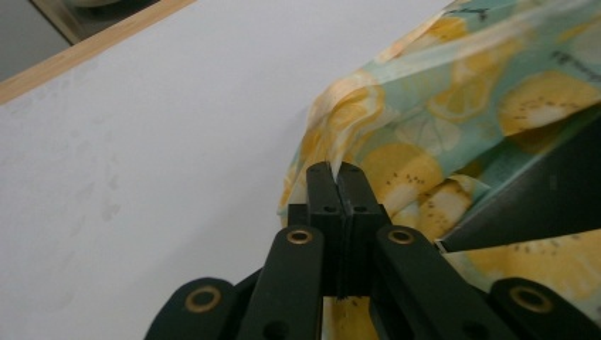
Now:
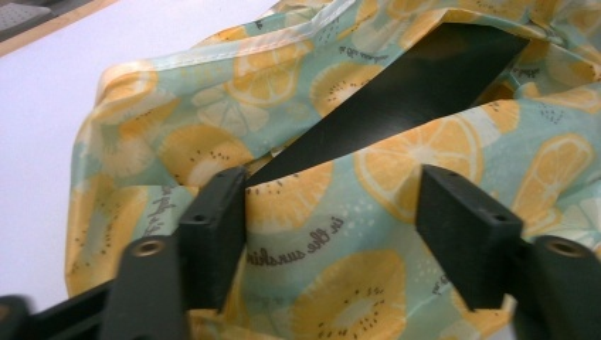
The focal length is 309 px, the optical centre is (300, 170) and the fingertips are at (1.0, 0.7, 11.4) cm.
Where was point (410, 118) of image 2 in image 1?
out of view
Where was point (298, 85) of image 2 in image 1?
[492, 97]
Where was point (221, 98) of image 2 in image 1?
[419, 112]
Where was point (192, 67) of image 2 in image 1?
[412, 77]
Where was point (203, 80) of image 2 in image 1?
[423, 91]
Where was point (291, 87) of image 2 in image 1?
[485, 99]
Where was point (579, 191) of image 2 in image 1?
out of view
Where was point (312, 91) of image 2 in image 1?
[503, 105]
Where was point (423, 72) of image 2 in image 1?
out of view
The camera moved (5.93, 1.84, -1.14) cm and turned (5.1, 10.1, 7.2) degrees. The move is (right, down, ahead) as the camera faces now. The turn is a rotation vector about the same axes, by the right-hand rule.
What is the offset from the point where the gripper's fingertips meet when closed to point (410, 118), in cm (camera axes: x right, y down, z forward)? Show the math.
Same point in image 1: out of view, so can't triangulate
Depth ≈ 15.2 cm
Right of the camera = (x − centre x) × depth / focal length = (410 − 300) × 15.2 / 309 = 5.4 cm
Down from the camera = (y − centre y) × depth / focal length = (118 − 170) × 15.2 / 309 = -2.6 cm
Offset = (right, down, depth) − fingertips = (5.4, -2.6, 15.2) − (1.0, 0.7, 11.4) = (4.4, -3.3, 3.8) cm
Between the fingers? no
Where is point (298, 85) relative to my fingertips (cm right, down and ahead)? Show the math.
Same point in image 1: (492, 97)
Lens distortion: small
Without the rotation = (492, 97) rotated by (-5.1, -10.1, -7.2) degrees = (413, 112)
Parallax in x = 413 − 298 = 115 px
Pixels from centre = 413 − 300 = 113 px
Depth = (focal length × move right − pixels from centre × move ahead) / parallax = (309 × 5.93 − 113 × (-1.14)) / 115 = (1832.37 − (-128.82)) / 115 = 1961.19 / 115 = 17.1 cm
Right of the camera = (x − centre x) × depth / focal length = (298 − 300) × 17.1 / 309 = -0.1 cm
Down from the camera = (y − centre y) × depth / focal length = (85 − 170) × 17.1 / 309 = -4.7 cm
Offset = (right, down, depth) − fingertips = (-0.1, -4.7, 17.1) − (1.0, 0.7, 11.4) = (-1.1, -5.4, 5.7) cm
Between the fingers? no
